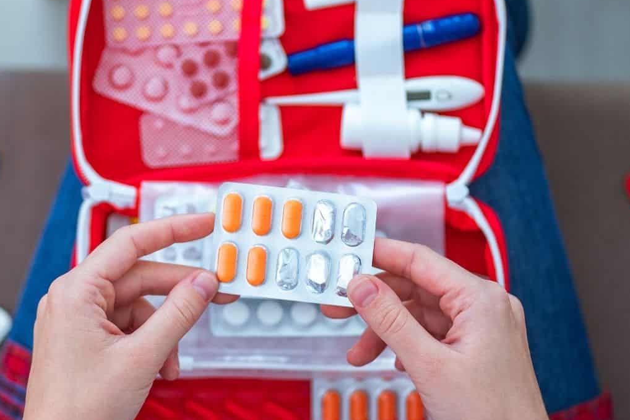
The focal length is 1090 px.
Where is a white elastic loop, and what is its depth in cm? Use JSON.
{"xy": [380, 56], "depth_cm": 59.1}
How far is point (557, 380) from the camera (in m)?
0.602
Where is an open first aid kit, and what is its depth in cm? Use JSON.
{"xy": [288, 168], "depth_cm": 57.9}
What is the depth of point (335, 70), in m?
0.602
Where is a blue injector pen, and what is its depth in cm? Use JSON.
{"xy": [410, 42], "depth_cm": 59.1}
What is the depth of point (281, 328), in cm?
58.4
